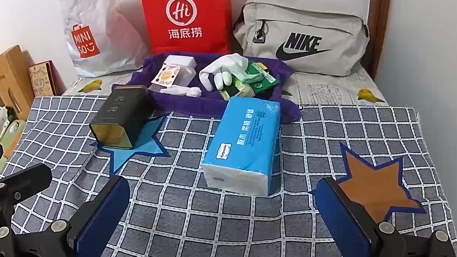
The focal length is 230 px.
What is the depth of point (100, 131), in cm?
37.1
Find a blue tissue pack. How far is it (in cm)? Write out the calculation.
Position in the image: (245, 144)
Edge pixels: (211, 141), (274, 149)
Size in the image = sqrt((274 - 211)**2 + (149 - 141)**2) = 64 px
Real size ~ 8.6 cm
Distance from the camera = focal length * real size / size in the image = 230 * 8.6 / 64 = 30.9 cm
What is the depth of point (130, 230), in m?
0.267
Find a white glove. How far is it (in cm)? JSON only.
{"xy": [224, 69], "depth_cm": 47.0}
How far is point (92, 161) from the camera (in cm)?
36.5
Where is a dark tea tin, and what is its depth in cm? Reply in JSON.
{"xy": [121, 116], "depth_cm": 36.8}
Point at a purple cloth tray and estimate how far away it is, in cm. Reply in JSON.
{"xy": [181, 104], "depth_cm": 44.6}
